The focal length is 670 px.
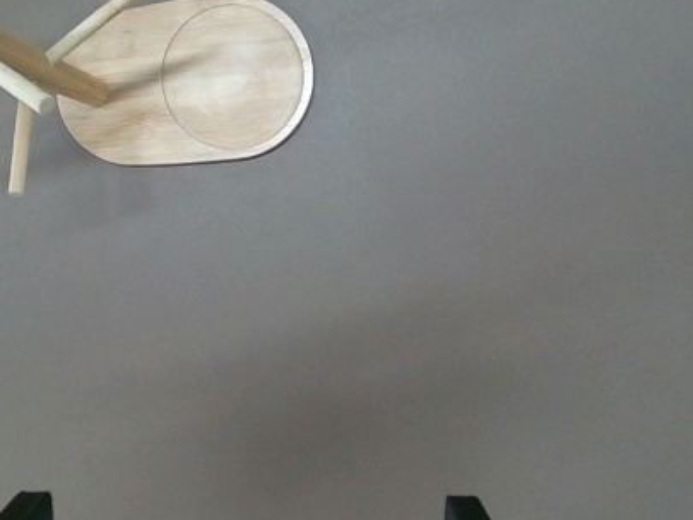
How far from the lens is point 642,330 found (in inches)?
23.04

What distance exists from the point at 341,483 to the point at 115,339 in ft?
0.779

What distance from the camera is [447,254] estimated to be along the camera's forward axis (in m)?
0.573

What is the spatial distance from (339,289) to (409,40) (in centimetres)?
21.7

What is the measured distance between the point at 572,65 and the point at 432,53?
4.55 inches

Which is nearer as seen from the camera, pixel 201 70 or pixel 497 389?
pixel 201 70

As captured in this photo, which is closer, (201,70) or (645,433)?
(201,70)

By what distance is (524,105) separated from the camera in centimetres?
56.3

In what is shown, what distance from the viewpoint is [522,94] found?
562 mm

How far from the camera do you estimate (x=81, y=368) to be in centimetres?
57.4

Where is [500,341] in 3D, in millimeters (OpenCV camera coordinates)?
(131, 70, 582)

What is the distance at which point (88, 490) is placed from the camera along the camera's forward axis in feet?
1.922

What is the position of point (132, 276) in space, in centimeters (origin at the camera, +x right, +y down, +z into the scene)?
(-18.7, 1.4, 56.7)

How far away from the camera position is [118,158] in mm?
554

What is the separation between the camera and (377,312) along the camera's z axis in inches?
22.69

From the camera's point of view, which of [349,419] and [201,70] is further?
[349,419]

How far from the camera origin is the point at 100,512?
588mm

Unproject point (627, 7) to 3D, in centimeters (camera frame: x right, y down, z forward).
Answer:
(22.8, -20.6, 55.7)

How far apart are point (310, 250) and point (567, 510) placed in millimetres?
322

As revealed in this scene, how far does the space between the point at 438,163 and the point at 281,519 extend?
344mm

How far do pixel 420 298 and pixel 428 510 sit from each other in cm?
19.1
